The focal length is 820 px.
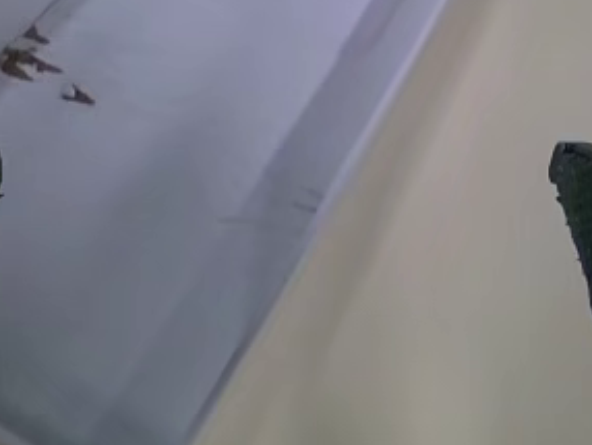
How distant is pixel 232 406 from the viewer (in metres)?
0.16

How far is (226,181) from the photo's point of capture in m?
0.19

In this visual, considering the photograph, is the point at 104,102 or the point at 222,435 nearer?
the point at 222,435

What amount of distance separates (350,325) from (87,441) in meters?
0.06

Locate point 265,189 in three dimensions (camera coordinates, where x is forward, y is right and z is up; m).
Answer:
(0.193, -0.007, 0.008)

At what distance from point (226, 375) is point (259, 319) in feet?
0.04

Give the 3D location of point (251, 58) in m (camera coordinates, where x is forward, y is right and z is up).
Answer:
(0.217, -0.012, 0.044)

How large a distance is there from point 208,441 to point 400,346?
1.71 inches

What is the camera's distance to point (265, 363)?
16.4 cm

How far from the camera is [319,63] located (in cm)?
21.9

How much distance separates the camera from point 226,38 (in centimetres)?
21.9

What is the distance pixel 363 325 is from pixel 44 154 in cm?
8.2

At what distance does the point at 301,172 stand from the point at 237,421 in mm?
64

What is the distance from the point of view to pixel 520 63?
22.2 centimetres

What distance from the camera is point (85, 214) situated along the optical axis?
0.594ft

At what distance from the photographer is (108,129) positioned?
19.6 centimetres

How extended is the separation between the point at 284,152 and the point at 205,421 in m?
0.07

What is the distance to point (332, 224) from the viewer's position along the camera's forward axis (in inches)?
7.27

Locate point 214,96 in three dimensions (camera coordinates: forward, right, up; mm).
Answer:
(207, -21, 32)
